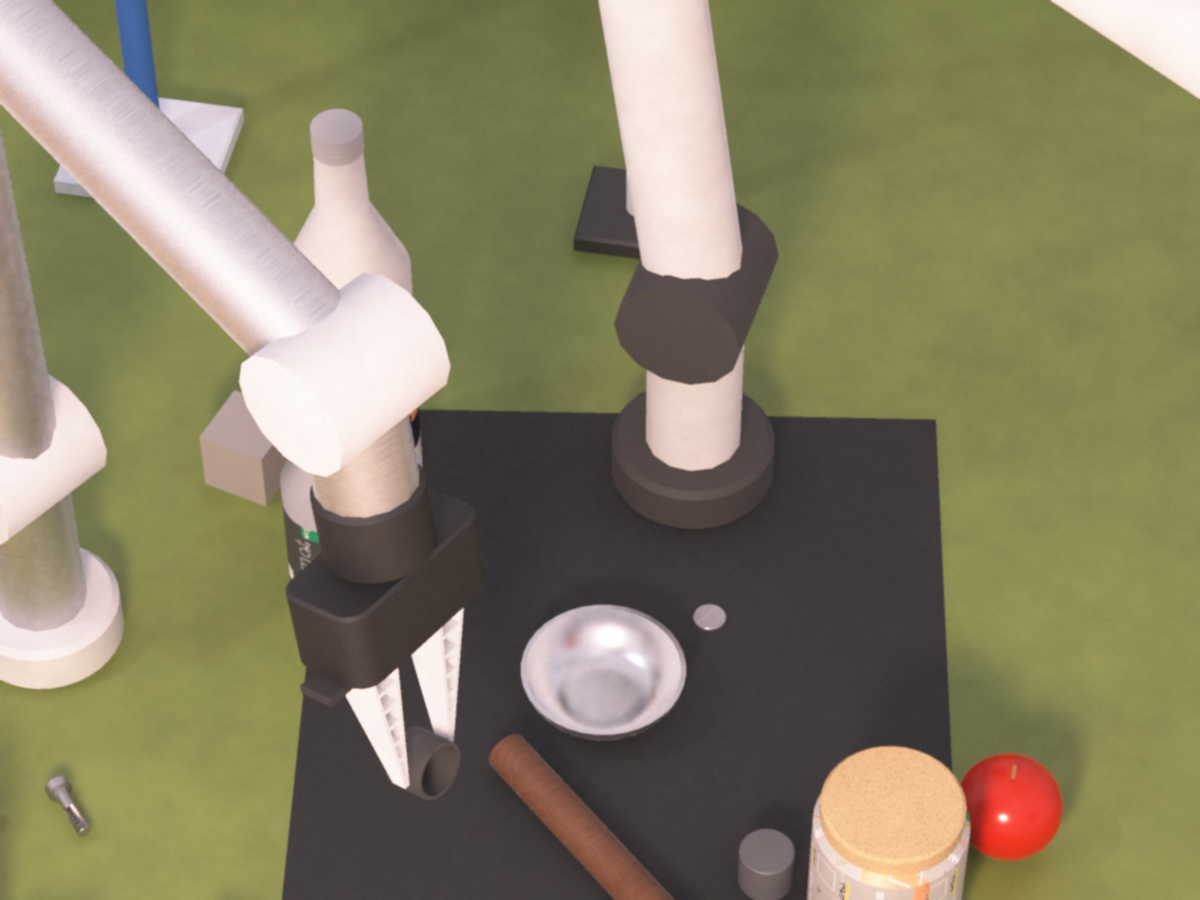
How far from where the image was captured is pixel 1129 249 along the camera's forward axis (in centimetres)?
241.7

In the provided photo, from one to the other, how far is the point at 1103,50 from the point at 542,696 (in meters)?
0.71

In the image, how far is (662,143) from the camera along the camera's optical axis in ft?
6.68

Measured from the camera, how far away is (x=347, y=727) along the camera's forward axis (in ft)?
7.05

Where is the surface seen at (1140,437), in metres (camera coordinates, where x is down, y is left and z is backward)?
(-0.008, -0.347, -2.303)

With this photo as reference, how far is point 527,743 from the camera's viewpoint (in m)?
2.12

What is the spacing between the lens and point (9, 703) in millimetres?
2161

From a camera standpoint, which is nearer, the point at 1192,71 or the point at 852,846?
the point at 1192,71

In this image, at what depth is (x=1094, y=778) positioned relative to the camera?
212.3 cm

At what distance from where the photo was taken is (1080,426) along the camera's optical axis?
231.0 centimetres

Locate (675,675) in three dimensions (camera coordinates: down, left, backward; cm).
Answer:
(13.5, -4.5, -214.8)

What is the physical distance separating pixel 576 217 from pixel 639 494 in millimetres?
273

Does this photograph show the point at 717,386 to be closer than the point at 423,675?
No

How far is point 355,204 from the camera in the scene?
208.6 centimetres

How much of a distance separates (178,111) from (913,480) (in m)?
0.59

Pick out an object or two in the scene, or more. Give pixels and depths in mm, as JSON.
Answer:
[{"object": "cube", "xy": [240, 454], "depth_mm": 2238}, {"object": "cap", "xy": [429, 762], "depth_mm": 1953}]

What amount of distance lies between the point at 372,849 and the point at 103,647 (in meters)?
0.22

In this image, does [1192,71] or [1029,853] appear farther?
[1029,853]
